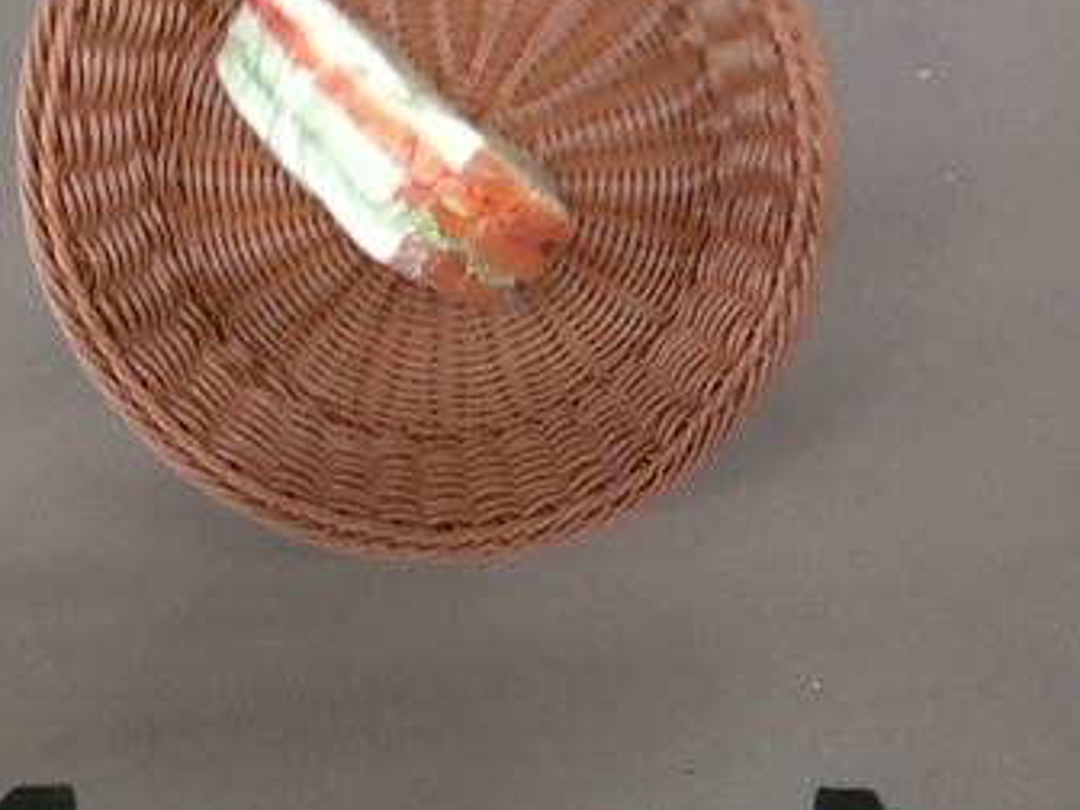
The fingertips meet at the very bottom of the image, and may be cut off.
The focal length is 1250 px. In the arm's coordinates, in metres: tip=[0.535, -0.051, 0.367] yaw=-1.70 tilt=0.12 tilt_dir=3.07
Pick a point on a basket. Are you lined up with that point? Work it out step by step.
Basket: at (605, 374)
Going straight down, the gripper lands at: (507, 290)
Offset right in the picture ~ 0.040 m
Offset up in the picture ~ -0.036 m
Picture right, in the arm's axes = (cos(yaw), sin(yaw)) = (cos(-1.70), sin(-1.70)) = (-0.129, -0.992)
Picture up, in the arm's axes = (-sin(yaw), cos(yaw)) = (0.992, -0.129)
Move = offset right * picture right + offset up * picture up = 0.040 * (-0.129, -0.992) + (-0.036) * (0.992, -0.129) = (-0.041, -0.035) m
New position = tip + move = (0.535, -0.051) + (-0.041, -0.035) = (0.494, -0.086) m
Length of the move = sqrt((-0.041)**2 + (-0.035)**2) = 0.054 m
Lined up (within 0.02 m)? 0.054 >= 0.02, so no
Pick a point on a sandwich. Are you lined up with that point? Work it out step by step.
Sandwich: at (387, 136)
Going straight down, the gripper lands at: (507, 290)
Offset right in the picture ~ -0.034 m
Offset up in the picture ~ 0.068 m
Picture right, in the arm's axes = (cos(yaw), sin(yaw)) = (cos(-1.70), sin(-1.70)) = (-0.129, -0.992)
Picture up, in the arm's axes = (-sin(yaw), cos(yaw)) = (0.992, -0.129)
Move = offset right * picture right + offset up * picture up = -0.034 * (-0.129, -0.992) + 0.068 * (0.992, -0.129) = (0.072, 0.025) m
New position = tip + move = (0.535, -0.051) + (0.072, 0.025) = (0.607, -0.026) m
Length of the move = sqrt(0.072**2 + 0.025**2) = 0.076 m
Lined up (within 0.02 m)? 0.076 >= 0.02, so no
